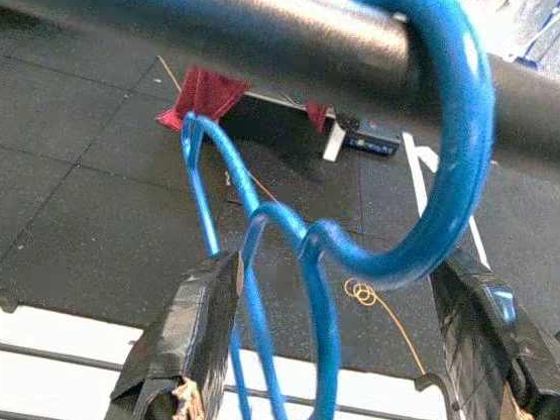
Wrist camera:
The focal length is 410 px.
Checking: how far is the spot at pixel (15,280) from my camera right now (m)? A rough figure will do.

around 0.91m

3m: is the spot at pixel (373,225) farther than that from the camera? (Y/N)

N

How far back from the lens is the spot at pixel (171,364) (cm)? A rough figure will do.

around 7cm

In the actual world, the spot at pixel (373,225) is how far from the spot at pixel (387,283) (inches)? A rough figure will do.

around 49in

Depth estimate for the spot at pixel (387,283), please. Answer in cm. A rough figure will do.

around 7cm

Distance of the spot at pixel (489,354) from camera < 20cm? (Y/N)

Y

